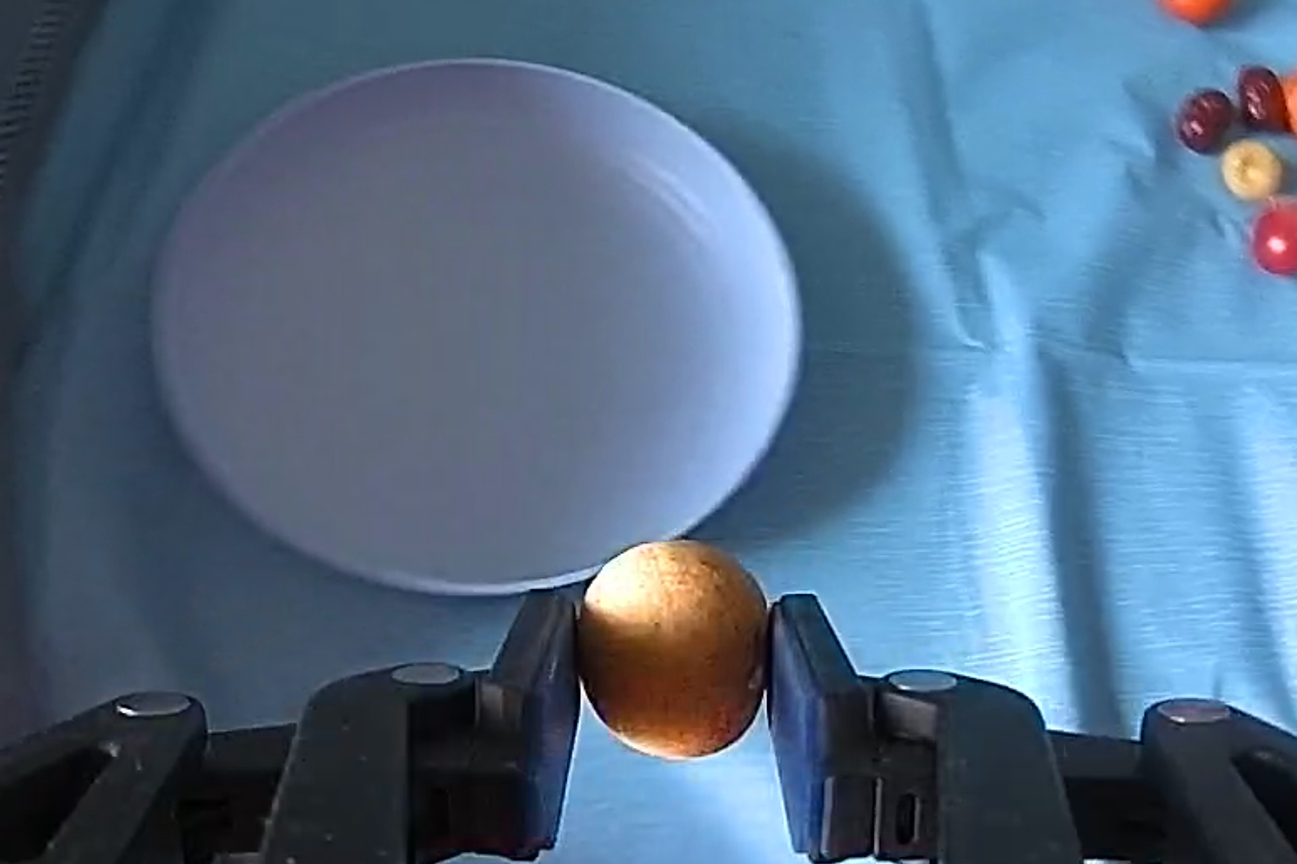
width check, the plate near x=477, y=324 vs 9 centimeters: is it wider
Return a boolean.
true

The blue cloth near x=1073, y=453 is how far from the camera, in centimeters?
39.8 centimeters

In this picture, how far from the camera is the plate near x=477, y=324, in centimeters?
38.6 centimeters

